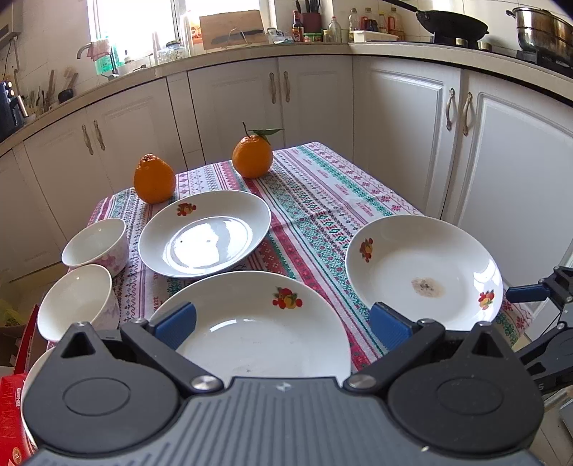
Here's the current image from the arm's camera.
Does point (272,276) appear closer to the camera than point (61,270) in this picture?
yes
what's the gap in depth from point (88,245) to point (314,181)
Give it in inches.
~6.2 in
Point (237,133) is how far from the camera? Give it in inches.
~43.1 in
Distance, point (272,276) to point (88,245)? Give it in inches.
~11.3 in
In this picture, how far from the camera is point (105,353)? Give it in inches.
~2.5 in
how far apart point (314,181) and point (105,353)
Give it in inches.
~17.8 in
